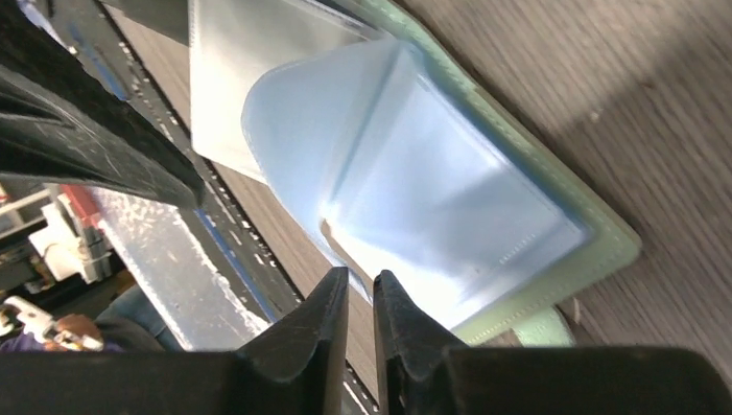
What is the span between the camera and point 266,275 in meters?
0.31

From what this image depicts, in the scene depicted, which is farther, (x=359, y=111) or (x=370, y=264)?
(x=370, y=264)

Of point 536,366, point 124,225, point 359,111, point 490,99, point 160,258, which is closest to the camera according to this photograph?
point 536,366

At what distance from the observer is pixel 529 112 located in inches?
4.56

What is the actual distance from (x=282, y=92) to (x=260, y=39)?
0.059 feet

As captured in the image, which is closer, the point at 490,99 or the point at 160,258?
the point at 490,99

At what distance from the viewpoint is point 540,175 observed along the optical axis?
0.11 meters

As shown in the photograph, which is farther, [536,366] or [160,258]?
[160,258]

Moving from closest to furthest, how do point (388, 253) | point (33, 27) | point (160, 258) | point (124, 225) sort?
point (33, 27), point (388, 253), point (160, 258), point (124, 225)

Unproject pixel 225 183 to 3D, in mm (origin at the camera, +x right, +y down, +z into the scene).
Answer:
(-89, -15, 287)

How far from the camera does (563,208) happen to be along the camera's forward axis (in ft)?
0.36

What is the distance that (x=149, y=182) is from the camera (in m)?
0.12

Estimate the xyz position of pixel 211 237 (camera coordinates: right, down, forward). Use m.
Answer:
(-0.118, 0.023, 0.345)

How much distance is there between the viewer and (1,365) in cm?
3.3

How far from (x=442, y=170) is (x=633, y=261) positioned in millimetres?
56

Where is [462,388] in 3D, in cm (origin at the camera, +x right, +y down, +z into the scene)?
(0.7, 1.4, 3.3)

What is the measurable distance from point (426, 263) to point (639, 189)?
0.07 m

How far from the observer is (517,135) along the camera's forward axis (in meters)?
0.12

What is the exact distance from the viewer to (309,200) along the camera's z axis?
7.39 inches

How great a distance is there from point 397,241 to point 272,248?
0.440ft

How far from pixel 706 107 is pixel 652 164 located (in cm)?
1.6

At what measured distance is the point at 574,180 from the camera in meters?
0.11
